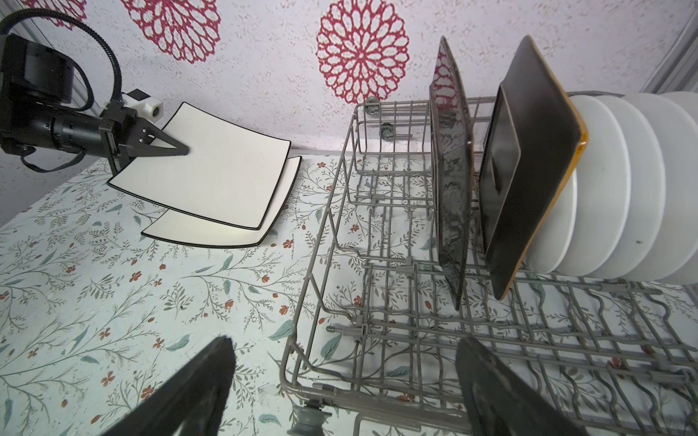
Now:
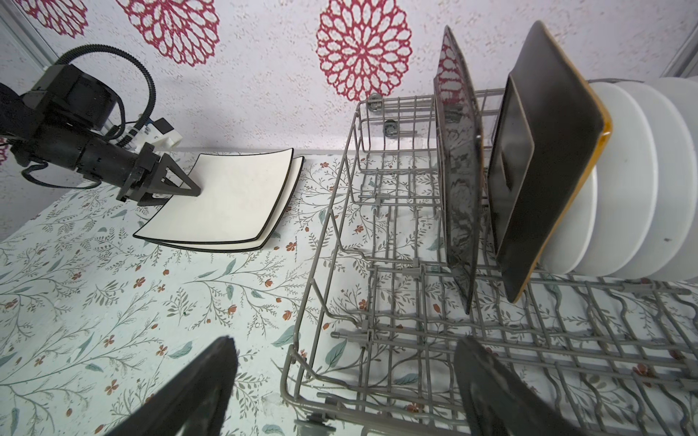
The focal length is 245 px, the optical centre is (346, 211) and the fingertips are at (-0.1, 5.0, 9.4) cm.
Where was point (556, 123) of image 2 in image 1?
[540, 132]
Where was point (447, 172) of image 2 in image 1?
[441, 175]
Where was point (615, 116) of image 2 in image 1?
[592, 128]
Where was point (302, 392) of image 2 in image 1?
[299, 381]
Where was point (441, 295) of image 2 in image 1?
[433, 292]
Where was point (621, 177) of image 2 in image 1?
[598, 183]
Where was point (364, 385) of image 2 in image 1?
[358, 377]
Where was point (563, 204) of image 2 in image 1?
[545, 207]
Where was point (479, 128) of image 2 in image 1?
[470, 135]
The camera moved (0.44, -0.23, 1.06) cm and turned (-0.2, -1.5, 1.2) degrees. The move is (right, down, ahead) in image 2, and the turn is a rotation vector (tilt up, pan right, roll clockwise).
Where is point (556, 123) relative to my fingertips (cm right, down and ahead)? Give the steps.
Match in image 1: (540, 132)
Lens distortion: small
With the camera's turn undone = (540, 132) rotated by (0.2, 1.5, -1.2) degrees = (549, 125)
Disparity in x = 549 - 556 = -7 px, too small to triangulate
Depth ≈ 16.5 cm
Right of the camera ≈ 14.2 cm
Down from the camera ≈ -5.6 cm
Offset = (right, down, depth) - fingertips = (14.2, -5.6, 16.5) - (-0.1, 5.0, 9.4) = (14.3, -10.6, 7.1) cm
Is that point where the fingertips would close? no
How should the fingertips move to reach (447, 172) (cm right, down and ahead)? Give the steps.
Match in image 1: (441, 175)
Lens distortion: small
With the camera's turn undone = (441, 175) rotated by (0.2, 1.5, -1.2) degrees = (448, 172)
Disparity in x = 448 - 447 = 1 px, too small to triangulate
Depth ≈ 17.8 cm
Right of the camera = (x - centre x) × depth / focal length = (447 - 346) × 17.8 / 245 = 7.3 cm
Down from the camera = (y - centre y) × depth / focal length = (172 - 211) × 17.8 / 245 = -2.8 cm
Offset = (right, down, depth) - fingertips = (7.3, -2.8, 17.8) - (-0.1, 5.0, 9.4) = (7.4, -7.8, 8.4) cm
Is that point where the fingertips would close? no
